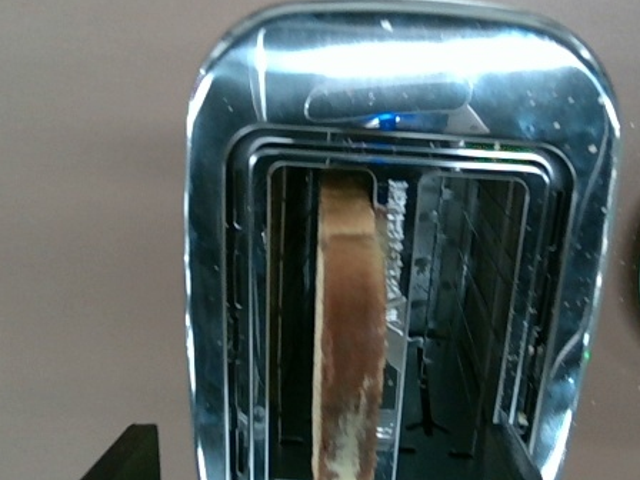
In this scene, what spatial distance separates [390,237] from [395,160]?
2.7 centimetres

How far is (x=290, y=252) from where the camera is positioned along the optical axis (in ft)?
0.705

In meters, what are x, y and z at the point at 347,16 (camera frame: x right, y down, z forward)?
(0.009, -0.071, 0.173)

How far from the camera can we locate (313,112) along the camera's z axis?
180 millimetres

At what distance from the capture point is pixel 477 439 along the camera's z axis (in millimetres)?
235

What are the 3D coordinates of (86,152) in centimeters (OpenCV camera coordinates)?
(-16.0, -6.1, 38.9)

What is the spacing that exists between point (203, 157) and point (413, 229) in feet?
0.250

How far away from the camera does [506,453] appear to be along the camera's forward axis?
0.423 ft

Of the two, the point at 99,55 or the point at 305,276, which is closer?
the point at 305,276

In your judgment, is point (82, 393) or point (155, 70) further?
point (82, 393)

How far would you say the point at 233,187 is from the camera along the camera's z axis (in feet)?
0.635

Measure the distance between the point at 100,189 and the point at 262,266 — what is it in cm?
23.9

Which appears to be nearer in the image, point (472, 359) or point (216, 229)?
point (216, 229)

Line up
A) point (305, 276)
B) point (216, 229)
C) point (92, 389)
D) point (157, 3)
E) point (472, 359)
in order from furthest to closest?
point (92, 389)
point (157, 3)
point (472, 359)
point (305, 276)
point (216, 229)

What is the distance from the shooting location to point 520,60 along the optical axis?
0.556ft

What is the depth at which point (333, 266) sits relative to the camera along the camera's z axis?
162 millimetres

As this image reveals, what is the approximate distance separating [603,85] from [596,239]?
0.171 ft

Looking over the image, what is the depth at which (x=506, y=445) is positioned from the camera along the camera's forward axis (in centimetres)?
13.2

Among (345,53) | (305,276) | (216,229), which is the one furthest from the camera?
(305,276)

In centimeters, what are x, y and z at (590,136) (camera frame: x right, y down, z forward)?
(8.9, -3.4, 17.4)

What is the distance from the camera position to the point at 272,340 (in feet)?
0.717

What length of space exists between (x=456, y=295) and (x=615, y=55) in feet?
0.658
